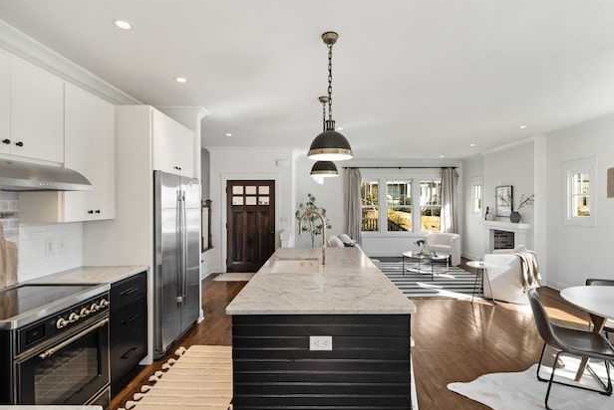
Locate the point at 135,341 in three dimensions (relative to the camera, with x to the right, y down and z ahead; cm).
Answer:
(-141, 113, 281)

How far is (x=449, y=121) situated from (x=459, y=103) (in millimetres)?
923

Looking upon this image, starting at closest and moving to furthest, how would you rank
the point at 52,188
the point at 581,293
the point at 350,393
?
the point at 350,393 < the point at 52,188 < the point at 581,293

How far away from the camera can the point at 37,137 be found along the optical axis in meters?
2.21

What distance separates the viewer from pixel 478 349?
3306 mm

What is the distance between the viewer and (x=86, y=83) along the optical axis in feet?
10.2

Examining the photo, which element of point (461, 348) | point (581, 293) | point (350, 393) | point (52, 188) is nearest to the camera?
point (350, 393)

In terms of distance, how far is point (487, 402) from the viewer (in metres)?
2.42

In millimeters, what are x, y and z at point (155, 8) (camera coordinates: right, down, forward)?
(-901, -1175, 2053)

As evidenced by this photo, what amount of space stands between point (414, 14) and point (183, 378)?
10.3ft

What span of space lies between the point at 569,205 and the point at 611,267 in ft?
3.82

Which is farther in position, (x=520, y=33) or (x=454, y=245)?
(x=454, y=245)

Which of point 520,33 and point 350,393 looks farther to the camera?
point 520,33

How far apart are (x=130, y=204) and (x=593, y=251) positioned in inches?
236

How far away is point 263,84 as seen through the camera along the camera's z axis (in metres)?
3.34

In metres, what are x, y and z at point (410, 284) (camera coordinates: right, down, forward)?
(1.81, 1.39, 5.94)

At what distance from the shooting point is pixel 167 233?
127 inches

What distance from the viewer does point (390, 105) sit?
13.5 feet

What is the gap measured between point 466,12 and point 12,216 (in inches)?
131

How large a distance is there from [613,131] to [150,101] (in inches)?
233

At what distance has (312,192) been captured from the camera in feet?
28.2

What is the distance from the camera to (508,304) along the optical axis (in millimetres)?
4739

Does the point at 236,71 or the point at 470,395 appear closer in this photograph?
the point at 470,395
